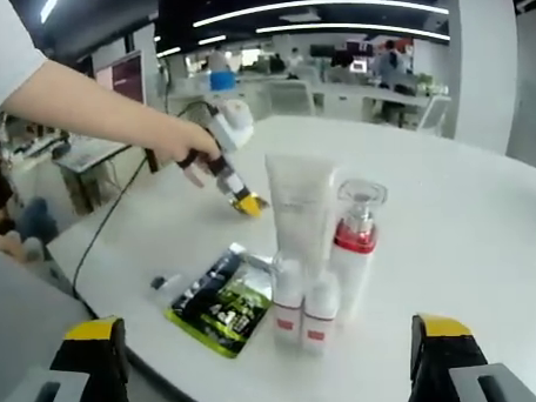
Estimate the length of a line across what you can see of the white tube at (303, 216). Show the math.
True size ≈ 5.4 cm
Edge pixels: (274, 216), (334, 216)
Size in pixels = 334 - 274 = 60 px
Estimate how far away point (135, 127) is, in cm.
30.4
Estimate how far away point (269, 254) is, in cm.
37.5
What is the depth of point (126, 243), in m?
0.419
